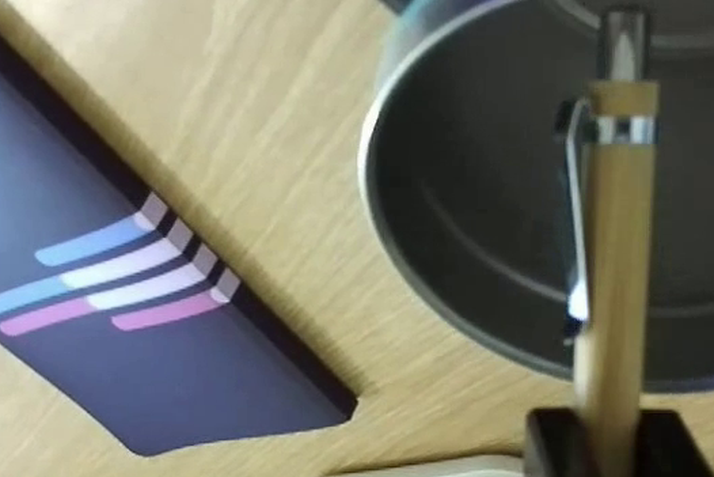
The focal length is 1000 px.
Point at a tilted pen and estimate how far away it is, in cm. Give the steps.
Pixel: (619, 242)
Edges: (575, 268), (649, 271)
Size in the image = √((649 − 575)² + (271 − 268)²) = 74 px
True size ≈ 1.1 cm
Depth = focal length × true size ÷ size in the image = 1000 × 1.1 ÷ 74 = 14.9 cm
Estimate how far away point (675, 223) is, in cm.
19.6
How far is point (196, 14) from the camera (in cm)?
29.1
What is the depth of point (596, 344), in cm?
15.6
